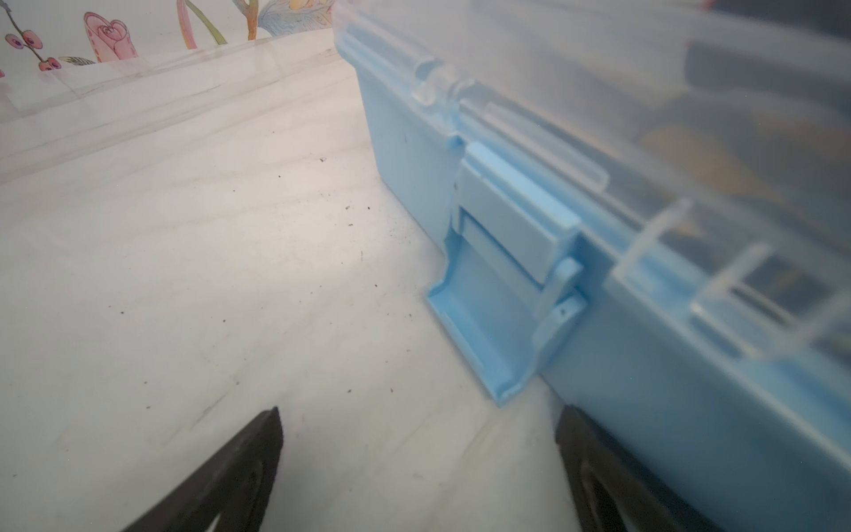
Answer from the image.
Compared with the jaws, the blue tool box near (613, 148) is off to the right.
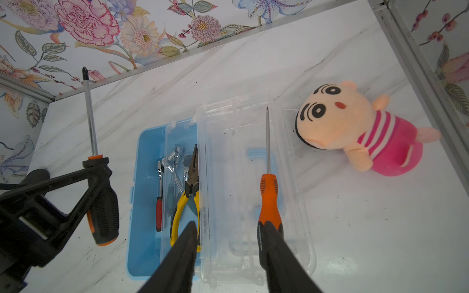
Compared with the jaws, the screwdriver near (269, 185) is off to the right.
